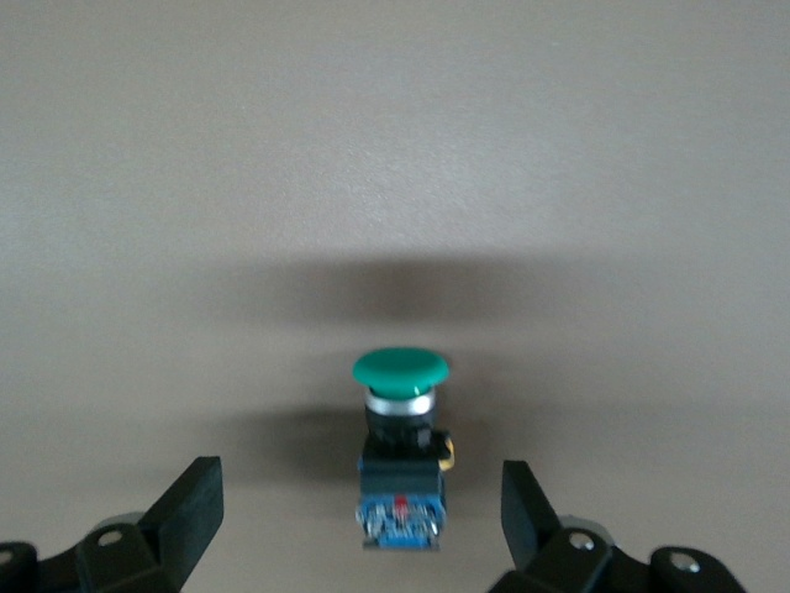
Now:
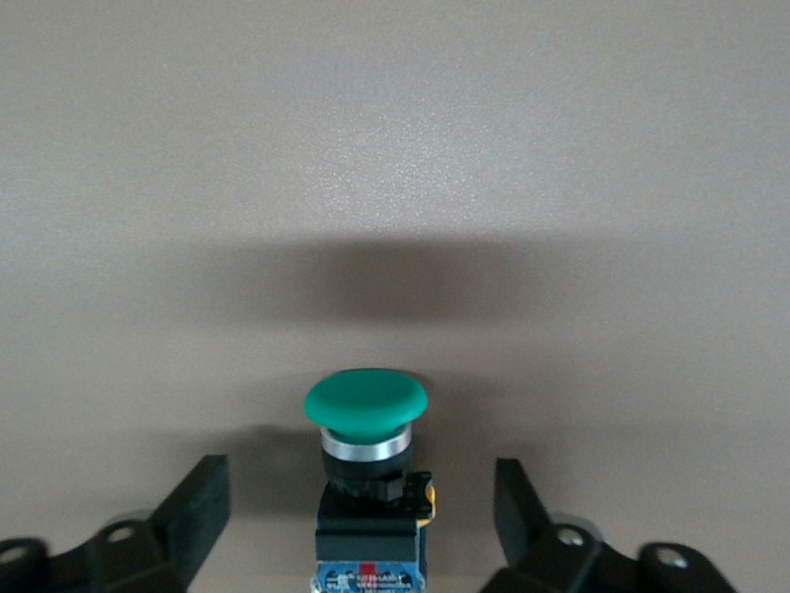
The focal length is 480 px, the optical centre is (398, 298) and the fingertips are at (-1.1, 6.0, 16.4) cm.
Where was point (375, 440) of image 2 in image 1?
[408, 397]
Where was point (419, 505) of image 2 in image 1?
[441, 452]
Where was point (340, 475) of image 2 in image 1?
[380, 425]
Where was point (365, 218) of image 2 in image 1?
[399, 227]
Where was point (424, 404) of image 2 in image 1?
[446, 373]
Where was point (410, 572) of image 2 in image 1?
[433, 503]
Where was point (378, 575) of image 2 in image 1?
[408, 505]
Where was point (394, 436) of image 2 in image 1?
[423, 395]
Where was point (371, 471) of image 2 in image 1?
[405, 423]
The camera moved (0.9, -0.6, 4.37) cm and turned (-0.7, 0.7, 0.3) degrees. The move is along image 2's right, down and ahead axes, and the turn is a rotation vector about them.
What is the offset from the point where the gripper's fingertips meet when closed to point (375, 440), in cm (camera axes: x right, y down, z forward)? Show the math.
In image 1: (408, 397)
Lens distortion: small
With the camera's turn undone = (408, 397) rotated by (0.7, -0.7, -0.3) degrees = (403, 391)
Parallax in y = 391 - 440 = -49 px
Pixels from centre = 391 - 298 = 93 px
Depth = (focal length * move down - pixels from centre * move ahead) / parallax = (480 * (-0.6) - 93 * 4.37) / (-49) = (-288 - 406.41) / (-49) = -694.41 / (-49) = 14.2 cm
Right of the camera = (x - centre x) * depth / focal length = (375 - 398) * 14.2 / 480 = -0.7 cm
Down from the camera = (y - centre y) * depth / focal length = (440 - 298) * 14.2 / 480 = 4.2 cm
Offset = (right, down, depth) - fingertips = (-0.7, 4.2, 14.2) - (-1.1, 6.0, 16.4) = (0.4, -1.8, -2.2) cm
If I closed now, would that point be between the fingertips? no
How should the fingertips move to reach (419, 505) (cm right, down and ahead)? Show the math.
In image 1: (441, 452)
Lens distortion: small
With the camera's turn undone = (441, 452) rotated by (0.7, -0.7, -0.3) degrees = (436, 445)
Parallax in y = 445 - 505 = -60 px
Pixels from centre = 445 - 298 = 147 px
Depth = (focal length * move down - pixels from centre * move ahead) / parallax = (480 * (-0.6) - 147 * 4.37) / (-60) = (-288 - 642.39) / (-60) = -930.39 / (-60) = 15.5 cm
Right of the camera = (x - centre x) * depth / focal length = (419 - 398) * 15.5 / 480 = 0.7 cm
Down from the camera = (y - centre y) * depth / focal length = (505 - 298) * 15.5 / 480 = 6.7 cm
Offset = (right, down, depth) - fingertips = (0.7, 6.7, 15.5) - (-1.1, 6.0, 16.4) = (1.8, 0.7, -0.9) cm
If I closed now, would that point be between the fingertips? yes
